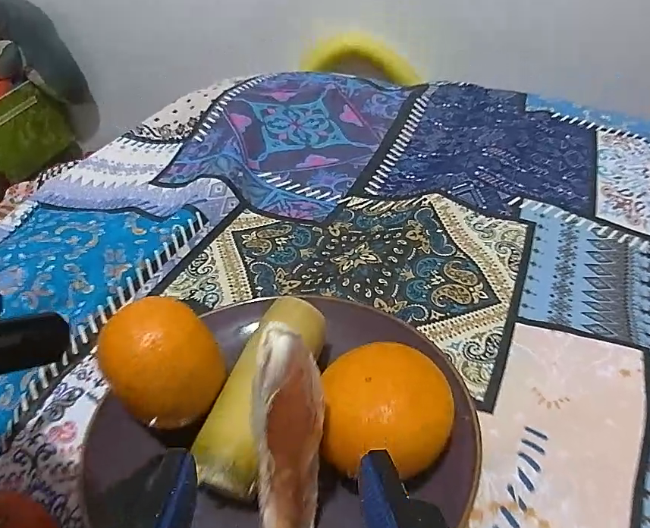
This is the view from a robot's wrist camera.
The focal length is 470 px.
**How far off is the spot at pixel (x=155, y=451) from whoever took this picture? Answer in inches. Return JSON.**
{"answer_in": 8.4}

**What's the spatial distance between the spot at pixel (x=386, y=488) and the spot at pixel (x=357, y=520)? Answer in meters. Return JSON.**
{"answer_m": 0.107}

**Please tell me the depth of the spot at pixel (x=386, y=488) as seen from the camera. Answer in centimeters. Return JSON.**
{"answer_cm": 9.5}

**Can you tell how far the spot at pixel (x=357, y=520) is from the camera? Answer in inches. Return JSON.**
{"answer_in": 7.2}

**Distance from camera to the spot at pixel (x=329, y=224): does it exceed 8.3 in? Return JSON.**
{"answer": true}

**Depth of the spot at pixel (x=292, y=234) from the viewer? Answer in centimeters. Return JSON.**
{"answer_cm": 36.8}

